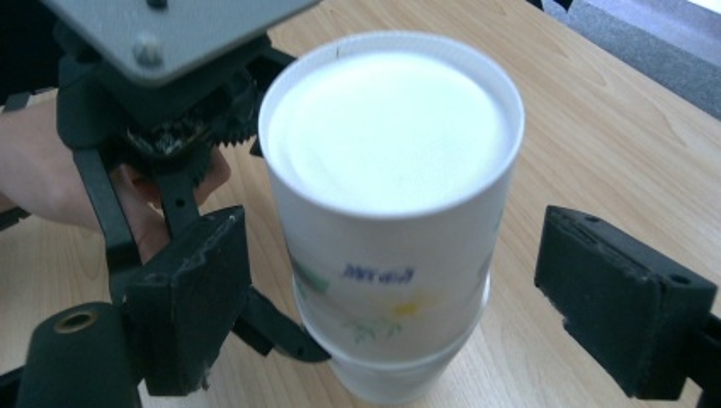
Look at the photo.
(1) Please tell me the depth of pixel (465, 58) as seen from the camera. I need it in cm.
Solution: 9.3 cm
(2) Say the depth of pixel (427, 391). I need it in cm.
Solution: 20.9 cm
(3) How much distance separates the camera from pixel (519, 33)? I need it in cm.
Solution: 39.6 cm
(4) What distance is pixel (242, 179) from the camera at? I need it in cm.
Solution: 30.9 cm
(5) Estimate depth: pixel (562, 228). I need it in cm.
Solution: 8.4 cm
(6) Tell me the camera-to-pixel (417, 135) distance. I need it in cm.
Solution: 8.5 cm
